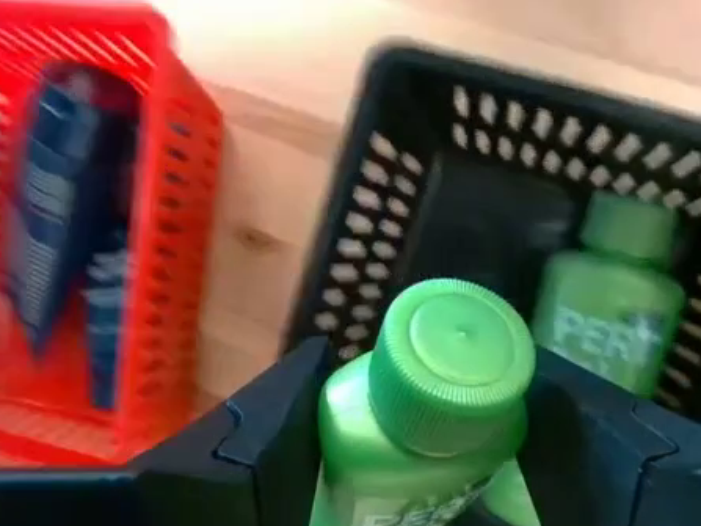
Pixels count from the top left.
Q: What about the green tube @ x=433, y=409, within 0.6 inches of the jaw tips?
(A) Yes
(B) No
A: B
